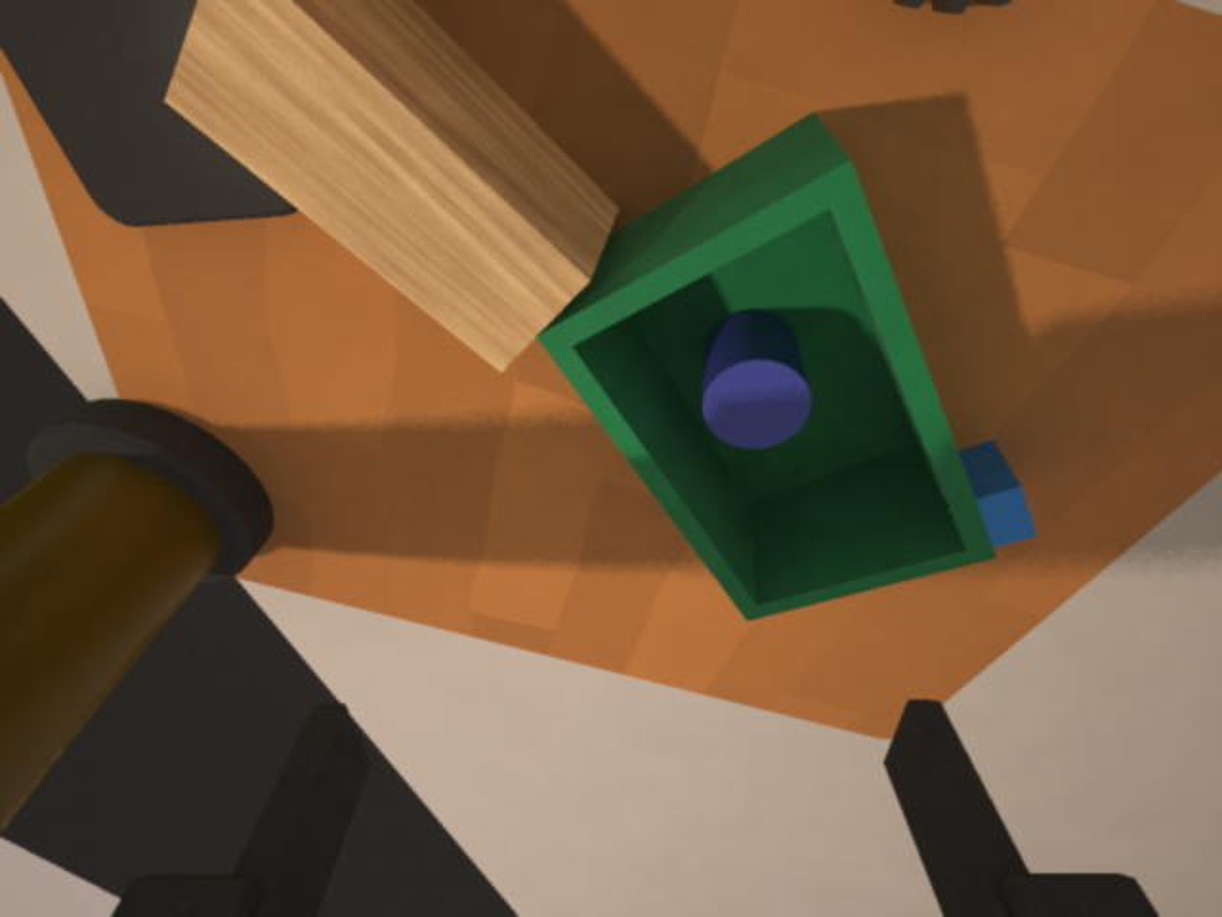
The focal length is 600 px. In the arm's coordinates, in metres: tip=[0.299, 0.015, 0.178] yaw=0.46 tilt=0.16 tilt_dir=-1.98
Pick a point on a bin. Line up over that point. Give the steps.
Bin: pixel (858, 430)
Going straight down, the gripper lands at: (663, 393)
Error right in the picture: about 0.064 m
Error up in the picture: about -0.008 m
Picture right, in the arm's axes = (cos(yaw), sin(yaw)) = (cos(0.46), sin(0.46)) = (0.896, 0.444)
Picture up, in the arm's axes = (-sin(yaw), cos(yaw)) = (-0.444, 0.896)
Move = error right * picture right + error up * picture up = 0.064 * (0.896, 0.444) + (-0.008) * (-0.444, 0.896) = (0.061, 0.021) m
Target = tip + move = (0.299, 0.015) + (0.061, 0.021) = (0.360, 0.036) m
Length of the move = sqrt(0.061^2 + 0.021^2) = 0.065 m
Lined up before the move (within 0.02 m)? 0.065 >= 0.02, so no
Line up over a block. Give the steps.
Block: pixel (400, 157)
Going straight down, the gripper lands at: (663, 393)
Error right in the picture: about -0.050 m
Error up in the picture: about 0.083 m
Picture right, in the arm's axes = (cos(yaw), sin(yaw)) = (cos(0.46), sin(0.46)) = (0.896, 0.444)
Picture up, in the arm's axes = (-sin(yaw), cos(yaw)) = (-0.444, 0.896)
Move = error right * picture right + error up * picture up = -0.050 * (0.896, 0.444) + 0.083 * (-0.444, 0.896) = (-0.082, 0.052) m
Target = tip + move = (0.299, 0.015) + (-0.082, 0.052) = (0.217, 0.067) m
Length of the move = sqrt((-0.082)^2 + 0.052^2) = 0.097 m
Lined up before the move (within 0.02 m)? 0.097 >= 0.02, so no
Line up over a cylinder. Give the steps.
Cylinder: pixel (755, 381)
Going straight down, the gripper lands at: (663, 393)
Error right in the picture: about 0.025 m
Error up in the picture: about 0.026 m
Picture right, in the arm's axes = (cos(yaw), sin(yaw)) = (cos(0.46), sin(0.46)) = (0.896, 0.444)
Picture up, in the arm's axes = (-sin(yaw), cos(yaw)) = (-0.444, 0.896)
Move = error right * picture right + error up * picture up = 0.025 * (0.896, 0.444) + 0.026 * (-0.444, 0.896) = (0.011, 0.034) m
Target = tip + move = (0.299, 0.015) + (0.011, 0.034) = (0.310, 0.049) m
Length of the move = sqrt(0.011^2 + 0.034^2) = 0.036 m
Lined up before the move (within 0.02 m)? 0.036 >= 0.02, so no
